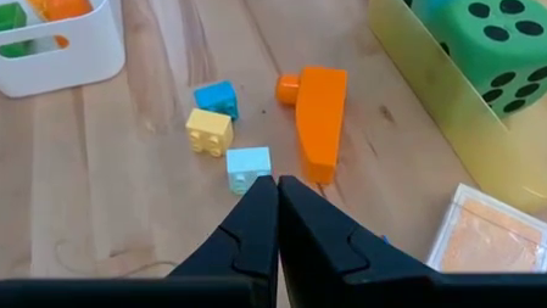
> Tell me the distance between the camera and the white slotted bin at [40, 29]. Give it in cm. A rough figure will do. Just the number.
30
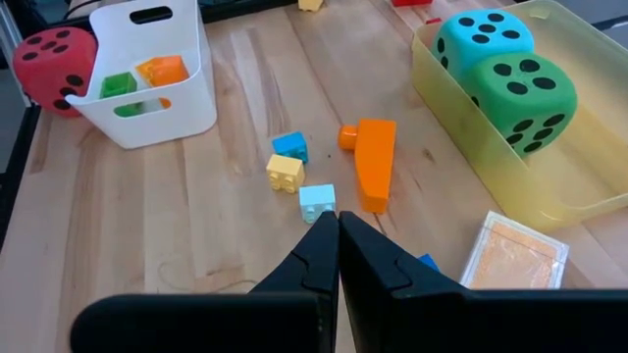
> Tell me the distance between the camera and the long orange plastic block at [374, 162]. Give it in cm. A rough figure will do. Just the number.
31
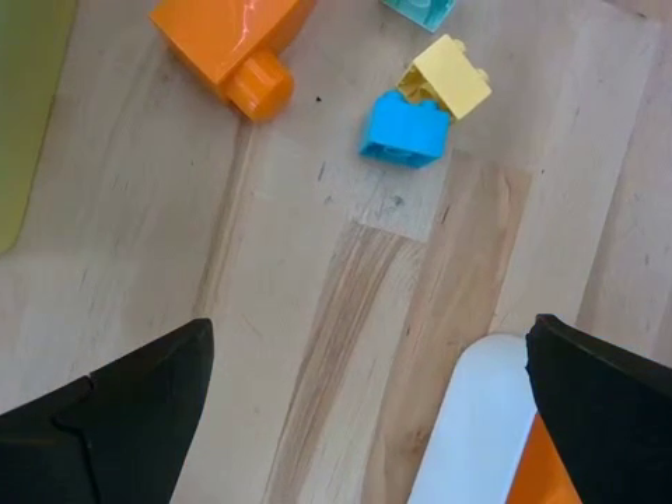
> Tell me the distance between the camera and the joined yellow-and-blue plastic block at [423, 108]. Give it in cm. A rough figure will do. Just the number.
19
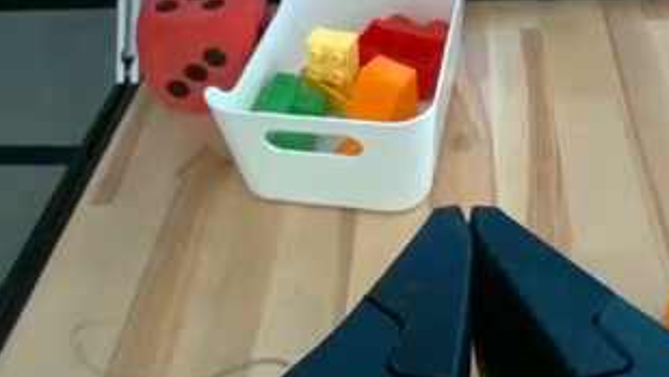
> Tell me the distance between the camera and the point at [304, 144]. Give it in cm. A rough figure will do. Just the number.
42
